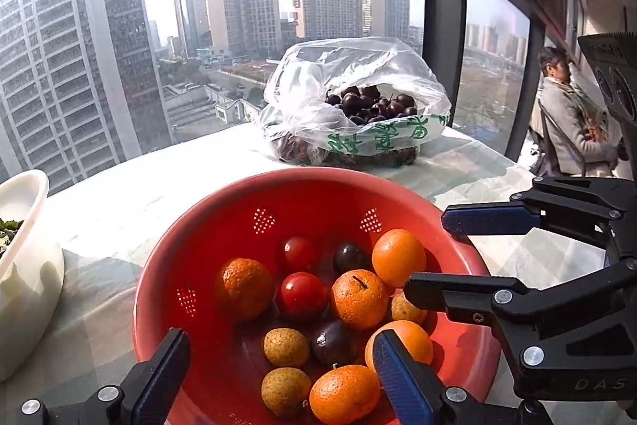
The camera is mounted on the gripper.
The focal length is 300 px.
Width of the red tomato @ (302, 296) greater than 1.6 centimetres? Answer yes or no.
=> Yes.
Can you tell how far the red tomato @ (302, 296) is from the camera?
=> 17.4 centimetres.
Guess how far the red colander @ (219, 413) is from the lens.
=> 11.8 centimetres.
